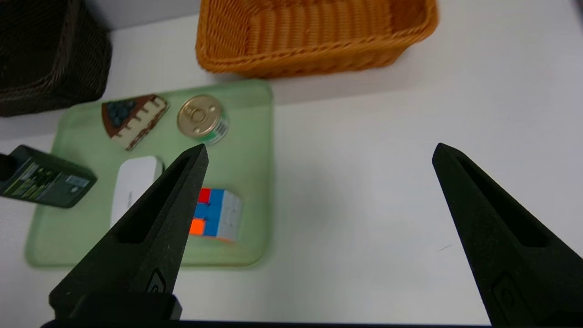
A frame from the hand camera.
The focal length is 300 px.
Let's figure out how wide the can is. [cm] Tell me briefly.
7.2cm, roughly.
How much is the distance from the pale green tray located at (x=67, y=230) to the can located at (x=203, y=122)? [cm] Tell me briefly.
They're about 26.7cm apart.
